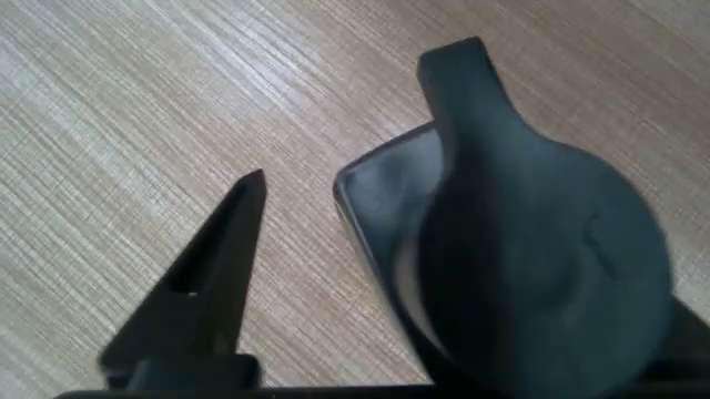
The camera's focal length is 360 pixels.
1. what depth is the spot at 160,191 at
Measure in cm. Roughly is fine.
About 19cm from the camera.
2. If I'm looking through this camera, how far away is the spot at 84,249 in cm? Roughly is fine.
Depth: 19cm.
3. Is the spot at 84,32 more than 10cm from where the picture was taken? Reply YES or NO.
YES
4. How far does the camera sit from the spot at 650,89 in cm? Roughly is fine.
I'd say 19cm.
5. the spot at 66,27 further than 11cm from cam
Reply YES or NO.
YES
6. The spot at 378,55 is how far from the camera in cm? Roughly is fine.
Looks like 19cm.
